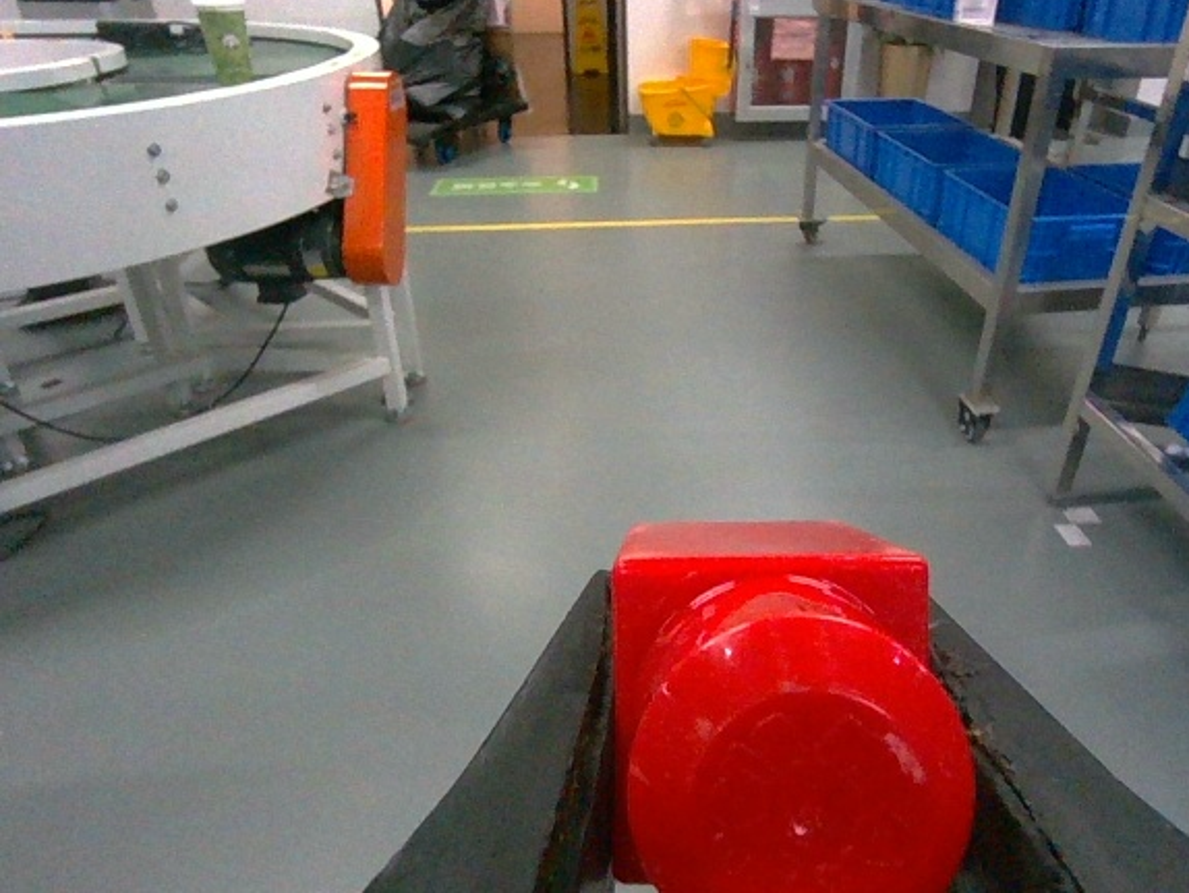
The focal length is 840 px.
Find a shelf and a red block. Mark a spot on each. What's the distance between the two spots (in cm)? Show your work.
Shelf: pixel (995, 262), depth: about 194.5 cm
Red block: pixel (798, 749), depth: about 6.4 cm
Difference in the image plane: about 83.9 cm
Depth difference = 194.5 - 6.4 = 188.1 cm
Distance = sqrt(difference in the image plane^2 + depth difference^2) = sqrt(83.9^2 + 188.1^2) = 206.0 cm
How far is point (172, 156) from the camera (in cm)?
135.3
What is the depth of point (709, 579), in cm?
7.8
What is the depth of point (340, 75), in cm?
168.5
